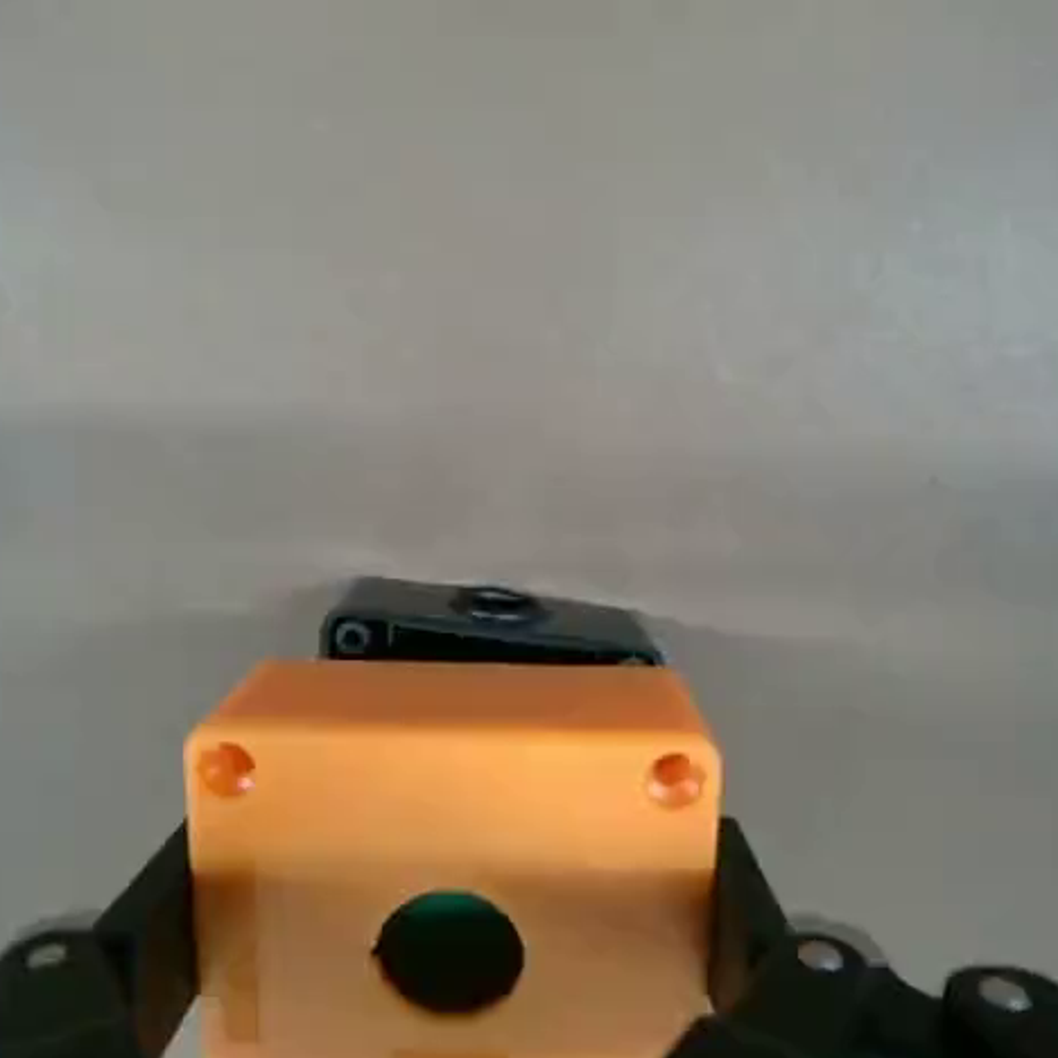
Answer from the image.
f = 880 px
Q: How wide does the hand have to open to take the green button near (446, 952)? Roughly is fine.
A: 2 cm
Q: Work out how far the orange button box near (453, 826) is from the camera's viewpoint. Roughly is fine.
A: 13 cm
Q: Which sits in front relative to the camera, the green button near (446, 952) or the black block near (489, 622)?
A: the green button
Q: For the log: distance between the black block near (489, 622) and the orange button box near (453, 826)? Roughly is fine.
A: 6 cm
